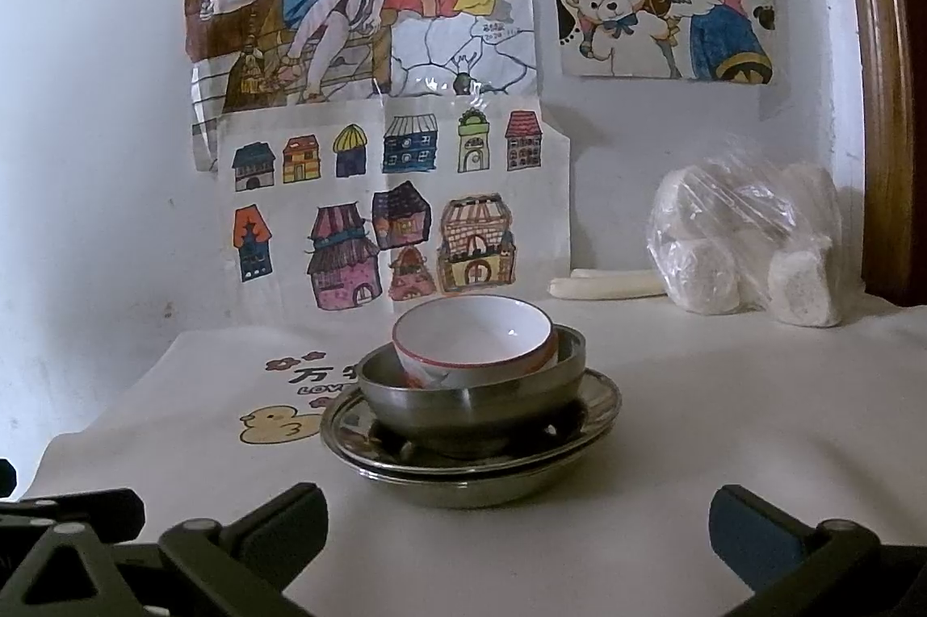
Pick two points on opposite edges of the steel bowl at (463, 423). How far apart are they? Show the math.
True size: about 10.5 cm
Edge pixels: (371, 408), (579, 384)
Size in the image = sqrt((579 - 371)^2 + (408 - 384)^2) = 209 px
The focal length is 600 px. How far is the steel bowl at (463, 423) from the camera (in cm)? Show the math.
Distance = focal length * true size / size in the image = 600 * 10.5 / 209 = 30.1 cm
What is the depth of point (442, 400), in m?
0.28
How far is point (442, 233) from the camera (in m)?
0.61
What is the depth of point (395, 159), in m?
0.58
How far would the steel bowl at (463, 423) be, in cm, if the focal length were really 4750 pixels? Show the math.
Distance = focal length * true size / size in the image = 4750 * 10.5 / 209 = 238.6 cm
